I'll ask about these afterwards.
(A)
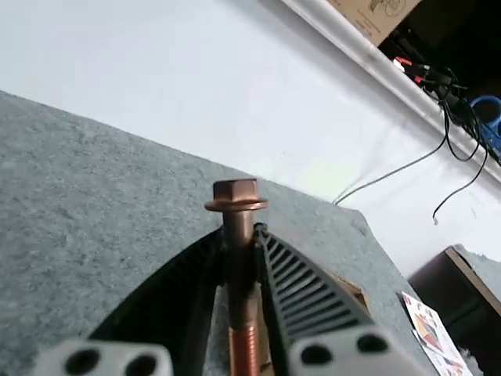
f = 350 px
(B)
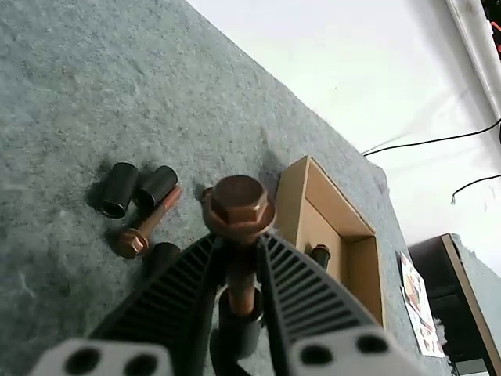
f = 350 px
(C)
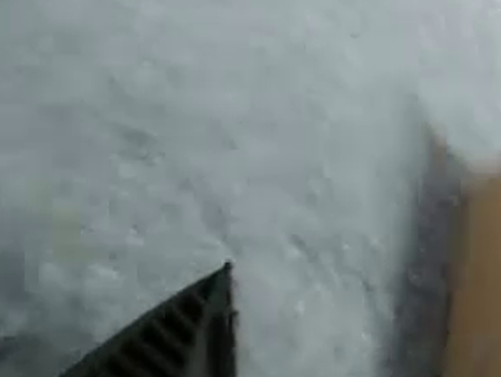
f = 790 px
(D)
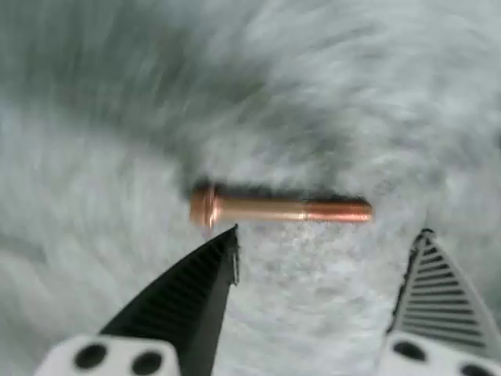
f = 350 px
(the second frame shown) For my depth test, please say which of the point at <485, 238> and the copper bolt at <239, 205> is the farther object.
point at <485, 238>

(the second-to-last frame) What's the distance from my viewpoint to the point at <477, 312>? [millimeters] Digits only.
310

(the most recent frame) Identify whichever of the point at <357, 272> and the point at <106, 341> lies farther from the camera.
point at <357, 272>

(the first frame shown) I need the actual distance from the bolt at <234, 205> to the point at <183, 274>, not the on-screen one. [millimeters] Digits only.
25

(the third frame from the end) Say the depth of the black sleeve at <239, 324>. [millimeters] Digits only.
142

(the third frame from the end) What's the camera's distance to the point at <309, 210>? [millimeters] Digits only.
423

